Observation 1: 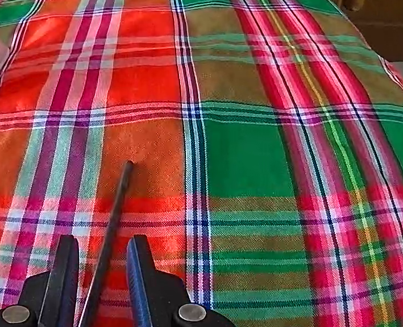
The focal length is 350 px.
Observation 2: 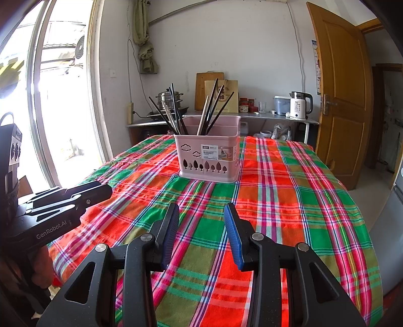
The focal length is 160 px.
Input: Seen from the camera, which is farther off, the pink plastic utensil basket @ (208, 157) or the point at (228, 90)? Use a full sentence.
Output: Measured from the camera, the farther of the pink plastic utensil basket @ (208, 157) and the point at (228, 90) is the point at (228, 90).
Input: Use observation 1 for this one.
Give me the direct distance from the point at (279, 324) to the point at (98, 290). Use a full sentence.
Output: distance from the point at (279, 324) to the point at (98, 290) is roughly 0.073 meters
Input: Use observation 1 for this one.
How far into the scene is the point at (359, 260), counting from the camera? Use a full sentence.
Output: The point at (359, 260) appears at a camera distance of 0.140 meters.
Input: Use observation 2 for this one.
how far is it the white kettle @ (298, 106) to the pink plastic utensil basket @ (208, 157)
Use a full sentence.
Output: The actual distance between the white kettle @ (298, 106) and the pink plastic utensil basket @ (208, 157) is close to 1.114 meters.
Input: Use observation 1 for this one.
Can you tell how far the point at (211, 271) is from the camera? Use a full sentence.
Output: Measured from the camera, the point at (211, 271) is 0.136 meters away.
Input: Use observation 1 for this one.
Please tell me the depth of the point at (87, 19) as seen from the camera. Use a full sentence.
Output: In camera coordinates, the point at (87, 19) has a depth of 0.262 meters.
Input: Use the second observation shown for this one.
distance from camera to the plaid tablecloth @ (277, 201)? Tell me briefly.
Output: The depth of the plaid tablecloth @ (277, 201) is 0.272 meters.
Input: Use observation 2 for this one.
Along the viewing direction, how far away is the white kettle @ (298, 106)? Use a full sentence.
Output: The z-distance from the camera to the white kettle @ (298, 106) is 0.990 meters.
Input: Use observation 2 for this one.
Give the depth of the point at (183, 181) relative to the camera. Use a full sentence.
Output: The distance from the camera to the point at (183, 181) is 0.366 meters.
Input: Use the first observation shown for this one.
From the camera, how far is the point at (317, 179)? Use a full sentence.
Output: Measured from the camera, the point at (317, 179) is 0.166 meters away.
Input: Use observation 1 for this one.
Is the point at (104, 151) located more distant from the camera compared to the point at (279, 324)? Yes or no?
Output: Yes.
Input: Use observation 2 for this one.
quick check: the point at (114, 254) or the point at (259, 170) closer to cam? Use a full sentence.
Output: Comparing the point at (114, 254) and the point at (259, 170), the smaller distance from the camera belongs to the point at (114, 254).
